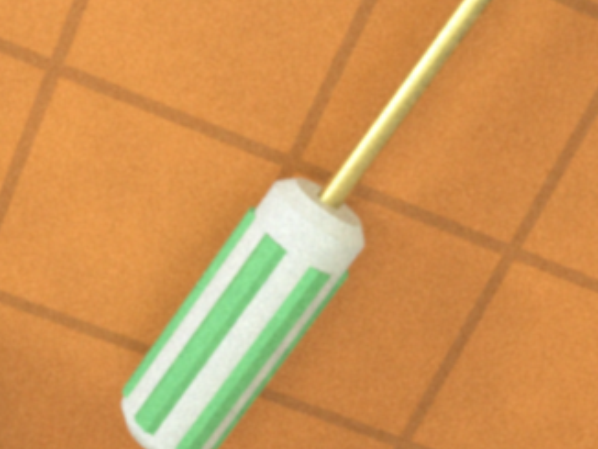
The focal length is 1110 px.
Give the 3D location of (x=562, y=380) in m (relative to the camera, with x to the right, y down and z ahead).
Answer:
(0.059, 0.035, 0.257)

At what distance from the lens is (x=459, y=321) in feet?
0.82

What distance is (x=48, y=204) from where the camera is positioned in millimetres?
229

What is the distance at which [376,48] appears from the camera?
0.22 m

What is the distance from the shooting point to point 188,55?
220 mm

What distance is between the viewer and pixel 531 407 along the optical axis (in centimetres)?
25.9

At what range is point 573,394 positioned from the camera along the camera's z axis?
259 mm

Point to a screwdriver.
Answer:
(283, 262)

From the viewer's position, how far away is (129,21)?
0.711 ft

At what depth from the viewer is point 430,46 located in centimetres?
21.1

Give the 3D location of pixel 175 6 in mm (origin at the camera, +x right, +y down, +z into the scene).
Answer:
(-24, -43, 217)
